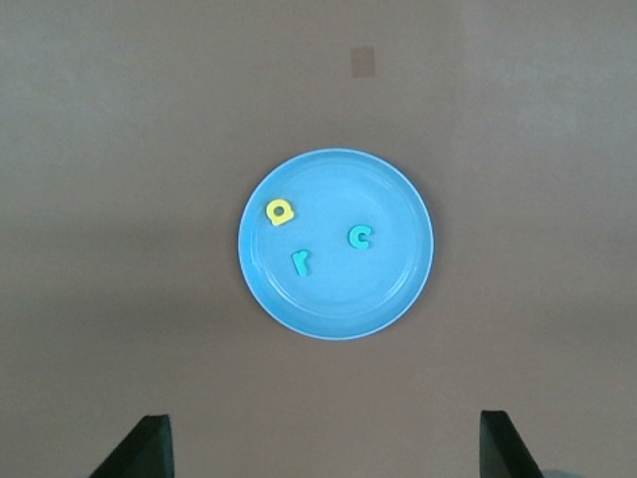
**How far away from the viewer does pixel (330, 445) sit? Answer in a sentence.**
The depth is 59.4 cm.

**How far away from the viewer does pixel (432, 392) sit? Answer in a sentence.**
The depth is 57.7 cm.

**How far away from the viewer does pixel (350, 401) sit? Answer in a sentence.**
The depth is 58.4 cm.

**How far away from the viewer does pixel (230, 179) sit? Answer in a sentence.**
The depth is 54.7 cm.

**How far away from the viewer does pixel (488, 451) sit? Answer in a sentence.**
The depth is 13.8 cm.

